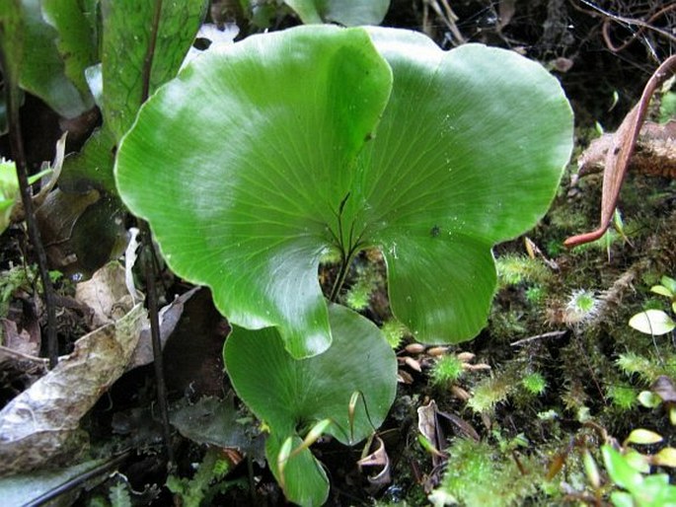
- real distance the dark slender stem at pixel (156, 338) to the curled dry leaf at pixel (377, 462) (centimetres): 4.3
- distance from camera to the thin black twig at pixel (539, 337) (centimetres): 19.7
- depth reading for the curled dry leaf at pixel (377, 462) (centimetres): 16.8
